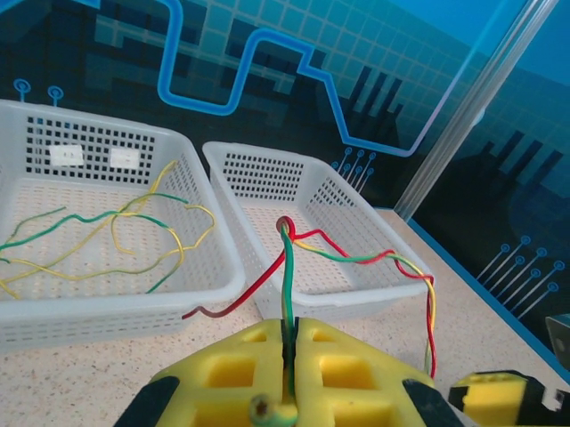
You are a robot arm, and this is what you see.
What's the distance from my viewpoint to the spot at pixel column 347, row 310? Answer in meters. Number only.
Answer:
0.452
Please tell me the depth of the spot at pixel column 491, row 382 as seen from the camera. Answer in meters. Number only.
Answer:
0.294
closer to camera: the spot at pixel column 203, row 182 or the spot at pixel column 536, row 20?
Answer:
spot at pixel column 203, row 182
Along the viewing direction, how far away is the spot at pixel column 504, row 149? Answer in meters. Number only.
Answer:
0.744
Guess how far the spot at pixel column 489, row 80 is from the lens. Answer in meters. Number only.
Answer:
0.753
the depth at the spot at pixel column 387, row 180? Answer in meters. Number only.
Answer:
0.865
